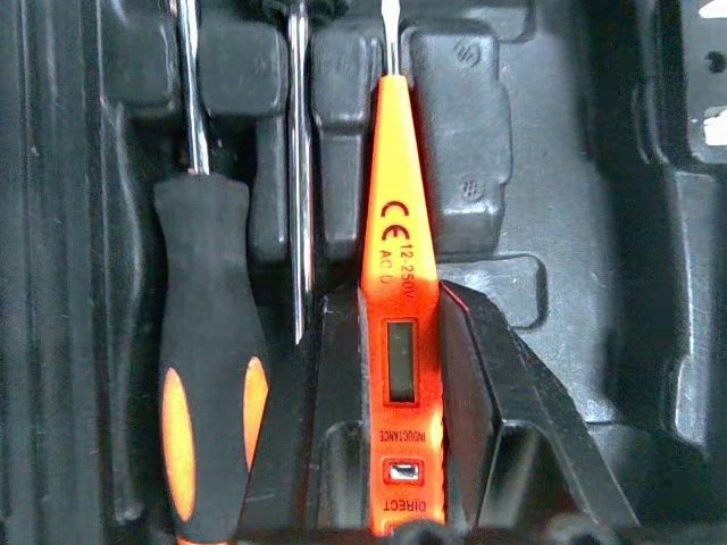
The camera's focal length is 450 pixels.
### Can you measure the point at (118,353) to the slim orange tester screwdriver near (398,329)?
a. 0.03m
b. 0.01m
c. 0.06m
c

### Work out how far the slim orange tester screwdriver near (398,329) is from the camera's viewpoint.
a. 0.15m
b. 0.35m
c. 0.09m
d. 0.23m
c

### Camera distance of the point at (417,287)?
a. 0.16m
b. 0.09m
b

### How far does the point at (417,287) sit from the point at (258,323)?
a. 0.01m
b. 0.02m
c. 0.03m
c

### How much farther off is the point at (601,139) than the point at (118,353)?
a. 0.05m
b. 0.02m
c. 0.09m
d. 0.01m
b

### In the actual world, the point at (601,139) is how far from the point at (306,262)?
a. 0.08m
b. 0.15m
a

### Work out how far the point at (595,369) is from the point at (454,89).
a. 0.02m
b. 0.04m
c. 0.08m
c

